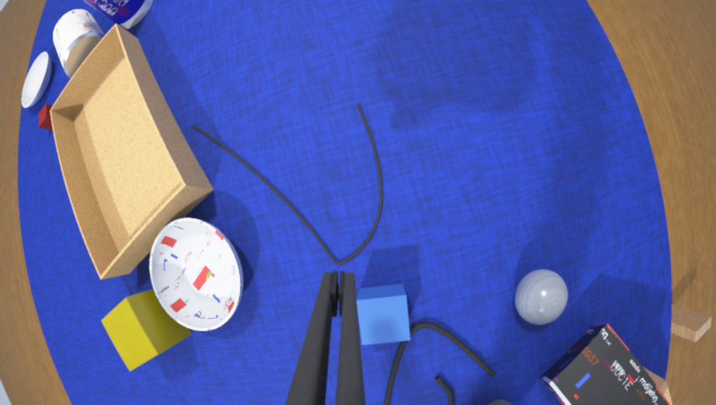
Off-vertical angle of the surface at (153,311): 0 deg
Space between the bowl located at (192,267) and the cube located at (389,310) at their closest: 97 mm
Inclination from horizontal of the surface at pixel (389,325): 0 deg
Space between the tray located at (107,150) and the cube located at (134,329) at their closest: 37 mm
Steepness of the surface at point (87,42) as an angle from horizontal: 90 deg
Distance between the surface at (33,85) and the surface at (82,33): 277 mm
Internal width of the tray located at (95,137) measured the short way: 150 mm
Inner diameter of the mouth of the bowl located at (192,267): 98 mm
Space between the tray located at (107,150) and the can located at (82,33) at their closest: 5 mm
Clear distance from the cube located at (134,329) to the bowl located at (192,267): 10 mm
